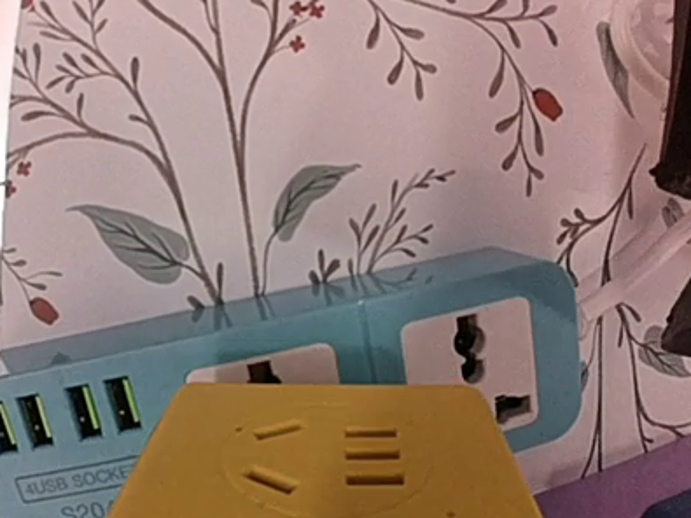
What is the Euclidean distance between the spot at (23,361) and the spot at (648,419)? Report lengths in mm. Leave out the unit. 200
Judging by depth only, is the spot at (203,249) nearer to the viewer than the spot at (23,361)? Nope.
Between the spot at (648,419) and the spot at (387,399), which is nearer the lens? spot at (387,399)
